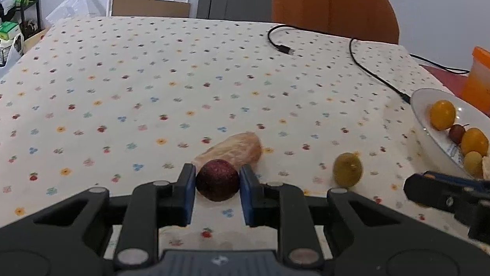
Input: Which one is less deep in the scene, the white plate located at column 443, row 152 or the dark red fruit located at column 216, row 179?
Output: The dark red fruit.
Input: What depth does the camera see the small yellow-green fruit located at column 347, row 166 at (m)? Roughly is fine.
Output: About 0.21 meters.
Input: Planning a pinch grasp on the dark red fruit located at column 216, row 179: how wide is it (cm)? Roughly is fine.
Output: About 2 centimeters.
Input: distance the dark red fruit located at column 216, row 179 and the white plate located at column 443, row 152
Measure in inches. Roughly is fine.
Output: About 9 inches.
